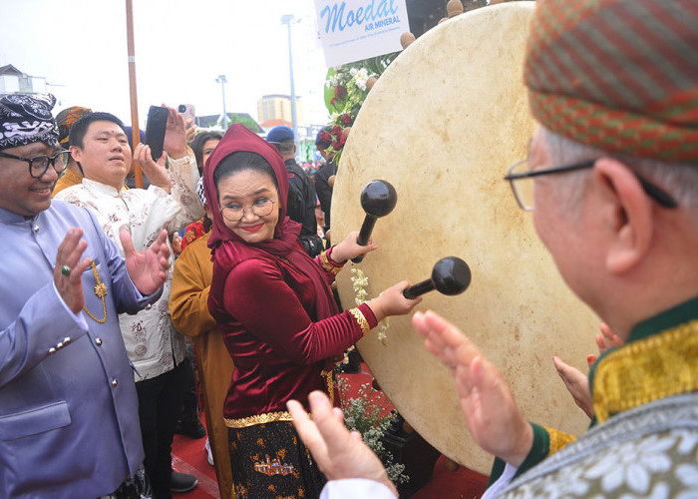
Operator: Which one is closer to the lens, the drum mallet seen at x=374, y=209 or the white flower arrangement seen at x=371, y=424, in this image?
Robot: drum mallet
